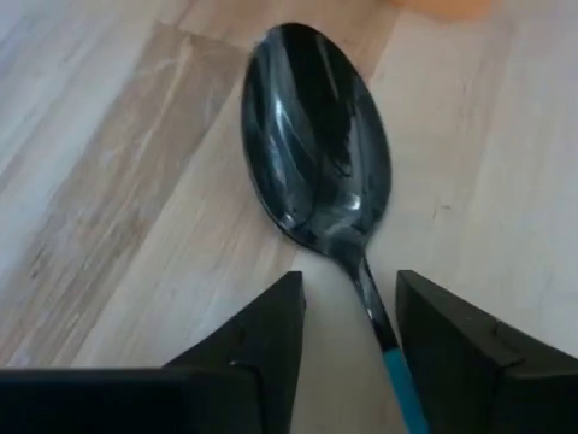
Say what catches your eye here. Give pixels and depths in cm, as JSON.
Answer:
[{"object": "spoon", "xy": [316, 134], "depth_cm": 10.3}]

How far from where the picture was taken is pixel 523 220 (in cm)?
11.2

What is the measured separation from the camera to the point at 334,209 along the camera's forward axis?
10.3 cm

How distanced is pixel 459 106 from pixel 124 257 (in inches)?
4.53

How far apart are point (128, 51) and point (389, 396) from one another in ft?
0.458

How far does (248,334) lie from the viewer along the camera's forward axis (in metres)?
0.069

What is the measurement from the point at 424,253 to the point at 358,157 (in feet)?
0.112

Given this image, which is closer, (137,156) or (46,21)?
(137,156)

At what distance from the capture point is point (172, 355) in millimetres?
104

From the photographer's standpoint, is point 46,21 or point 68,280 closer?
point 68,280

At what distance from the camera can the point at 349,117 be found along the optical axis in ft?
0.343

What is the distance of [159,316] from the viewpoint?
4.27 inches

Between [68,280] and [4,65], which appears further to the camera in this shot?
[4,65]

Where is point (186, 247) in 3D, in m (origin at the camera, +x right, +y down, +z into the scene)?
(-0.029, 0.009, 0.115)

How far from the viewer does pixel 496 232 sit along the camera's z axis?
11.1cm

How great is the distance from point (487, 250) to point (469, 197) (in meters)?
0.017

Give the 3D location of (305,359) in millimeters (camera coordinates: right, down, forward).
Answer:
(4, 38, 102)

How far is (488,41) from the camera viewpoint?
5.34 inches
